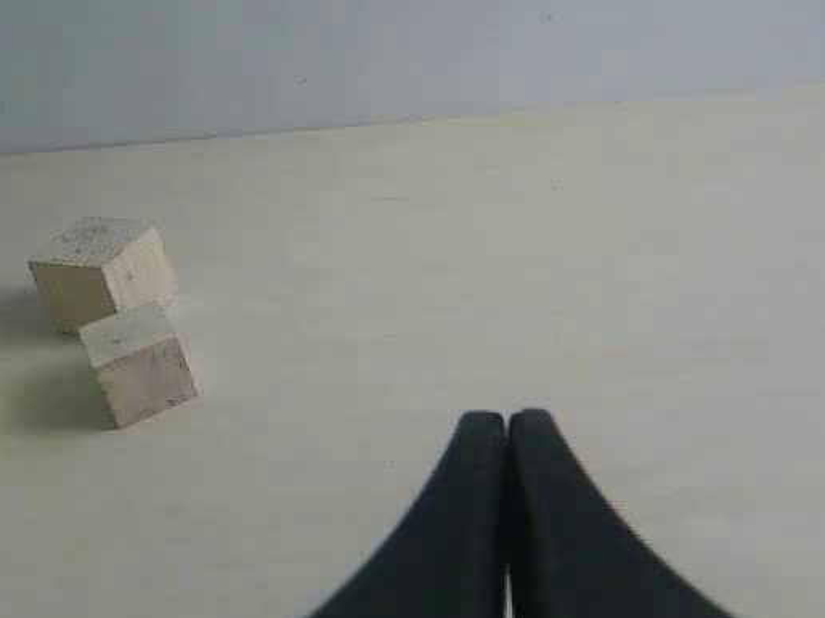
i need the depth for the smallest tan cube at 134,345
Answer:
about 38.9 cm
Determine the left-right offset of the smallest tan cube at 134,345 from the fingertips.
Answer:
left 17.6 cm
